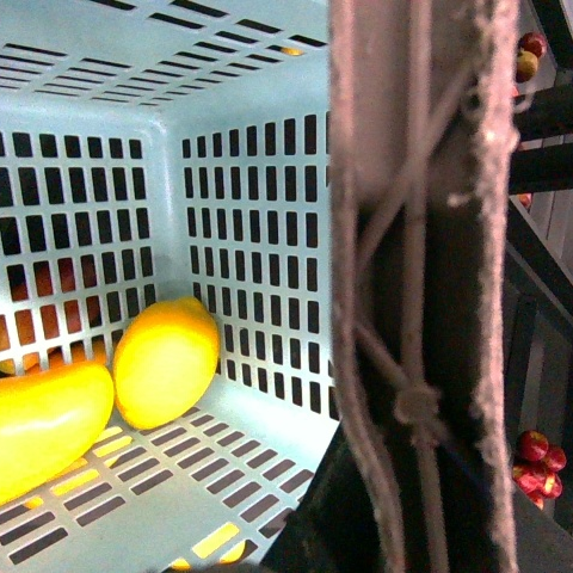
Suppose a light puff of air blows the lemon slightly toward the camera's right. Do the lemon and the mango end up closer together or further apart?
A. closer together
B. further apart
B
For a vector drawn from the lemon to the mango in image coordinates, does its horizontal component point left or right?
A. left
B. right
A
